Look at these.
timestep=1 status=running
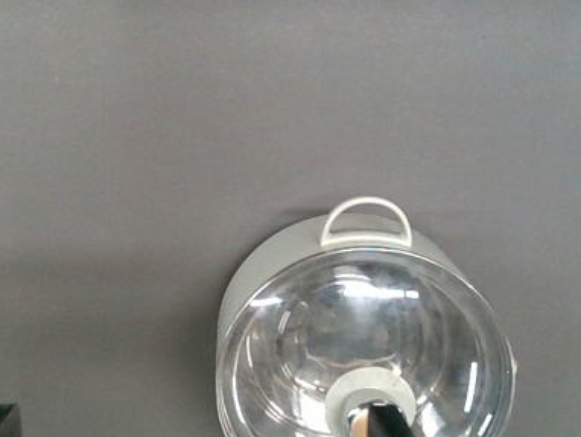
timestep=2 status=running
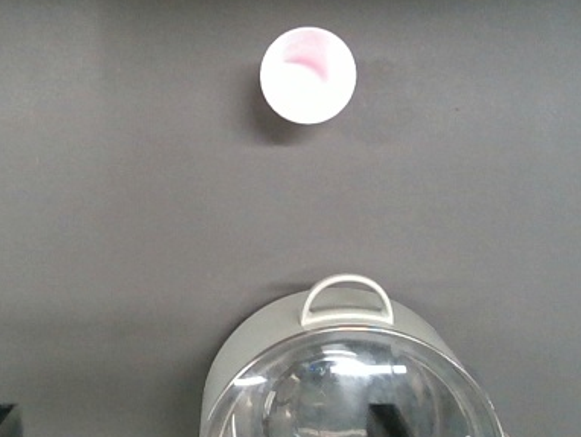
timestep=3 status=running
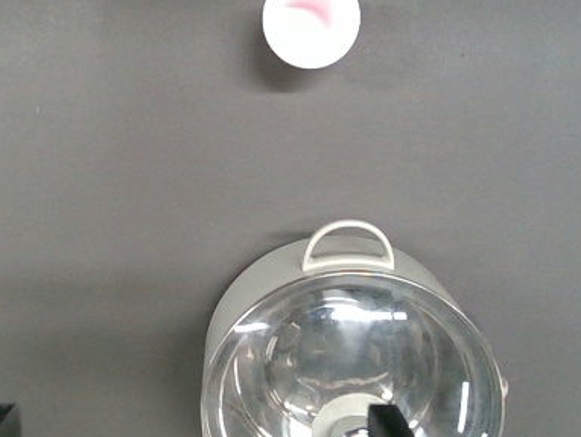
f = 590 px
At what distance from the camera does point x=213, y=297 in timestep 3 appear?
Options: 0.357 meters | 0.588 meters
0.588 meters
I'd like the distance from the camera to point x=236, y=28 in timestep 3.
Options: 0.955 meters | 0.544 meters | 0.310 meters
0.544 meters
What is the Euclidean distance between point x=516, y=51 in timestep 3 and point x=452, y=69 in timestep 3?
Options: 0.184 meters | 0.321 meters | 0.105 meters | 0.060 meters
0.060 meters
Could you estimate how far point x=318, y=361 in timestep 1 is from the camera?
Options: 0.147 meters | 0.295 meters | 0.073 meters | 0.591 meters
0.591 meters
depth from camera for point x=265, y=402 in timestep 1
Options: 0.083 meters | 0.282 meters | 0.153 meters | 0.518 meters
0.518 meters
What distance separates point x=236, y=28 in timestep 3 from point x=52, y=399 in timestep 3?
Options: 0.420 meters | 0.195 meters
0.420 meters
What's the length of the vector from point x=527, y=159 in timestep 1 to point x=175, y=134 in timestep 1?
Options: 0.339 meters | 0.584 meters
0.339 meters
